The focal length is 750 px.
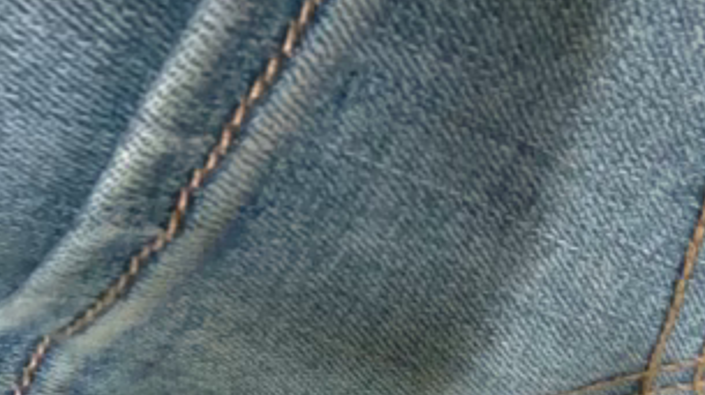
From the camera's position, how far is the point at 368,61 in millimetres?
81

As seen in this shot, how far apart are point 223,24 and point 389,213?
29mm

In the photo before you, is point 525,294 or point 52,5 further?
point 525,294

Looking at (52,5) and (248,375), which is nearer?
(52,5)

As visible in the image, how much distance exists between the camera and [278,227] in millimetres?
88

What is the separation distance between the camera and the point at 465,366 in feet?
0.336

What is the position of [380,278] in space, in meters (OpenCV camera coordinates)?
(0.004, 0.010, 0.094)

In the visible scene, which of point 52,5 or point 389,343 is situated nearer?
point 52,5

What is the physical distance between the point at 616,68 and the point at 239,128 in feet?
0.146

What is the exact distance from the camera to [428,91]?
0.276ft

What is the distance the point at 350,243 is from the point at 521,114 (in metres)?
0.026

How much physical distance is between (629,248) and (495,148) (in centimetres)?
2.6

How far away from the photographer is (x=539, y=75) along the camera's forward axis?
0.281 feet

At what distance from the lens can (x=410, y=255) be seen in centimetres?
9.3

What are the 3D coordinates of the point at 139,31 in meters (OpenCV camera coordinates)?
(-0.021, -0.017, 0.077)

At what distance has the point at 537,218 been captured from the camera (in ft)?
0.309

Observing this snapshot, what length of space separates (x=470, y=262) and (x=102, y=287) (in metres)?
0.044

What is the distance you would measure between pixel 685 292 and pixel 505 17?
0.050 meters

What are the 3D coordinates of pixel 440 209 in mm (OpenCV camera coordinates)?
(11, 1, 91)

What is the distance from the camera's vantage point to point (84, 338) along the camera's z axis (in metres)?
0.090

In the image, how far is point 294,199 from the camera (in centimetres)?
8.7
